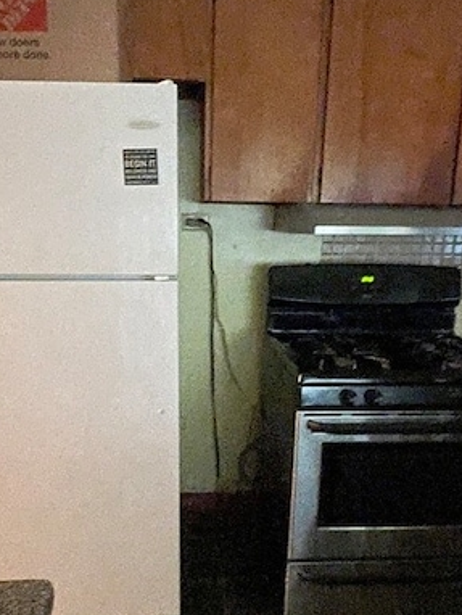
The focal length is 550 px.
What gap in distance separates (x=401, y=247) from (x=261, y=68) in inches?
39.0

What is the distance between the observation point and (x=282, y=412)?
1.98m

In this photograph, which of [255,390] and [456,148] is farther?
[255,390]

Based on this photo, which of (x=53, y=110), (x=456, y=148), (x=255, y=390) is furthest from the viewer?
(x=255, y=390)

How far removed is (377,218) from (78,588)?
5.44ft

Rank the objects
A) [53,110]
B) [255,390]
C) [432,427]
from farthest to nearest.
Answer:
[255,390] → [432,427] → [53,110]

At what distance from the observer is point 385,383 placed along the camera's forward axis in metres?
1.76

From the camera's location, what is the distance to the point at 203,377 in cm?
249

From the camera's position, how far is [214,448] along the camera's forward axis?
2.54 metres

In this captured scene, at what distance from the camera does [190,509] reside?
2.54 metres

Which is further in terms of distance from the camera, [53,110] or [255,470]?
[255,470]

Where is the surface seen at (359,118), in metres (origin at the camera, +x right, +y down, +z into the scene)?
(0.45, -0.65, 2.08)

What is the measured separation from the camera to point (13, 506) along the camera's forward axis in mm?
1637

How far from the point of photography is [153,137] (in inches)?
61.1

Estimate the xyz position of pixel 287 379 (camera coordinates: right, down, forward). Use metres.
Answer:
(0.19, 0.26, 1.92)

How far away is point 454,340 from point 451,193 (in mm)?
603

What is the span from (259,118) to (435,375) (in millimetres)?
1068

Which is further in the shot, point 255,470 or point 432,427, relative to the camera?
point 255,470

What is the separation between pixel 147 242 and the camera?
62.4 inches

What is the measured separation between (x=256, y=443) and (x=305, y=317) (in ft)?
2.08

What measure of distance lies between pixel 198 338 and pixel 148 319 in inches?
33.6

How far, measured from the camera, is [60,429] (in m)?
1.63

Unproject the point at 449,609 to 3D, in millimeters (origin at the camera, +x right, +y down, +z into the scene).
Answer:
(778, 1089, 1907)
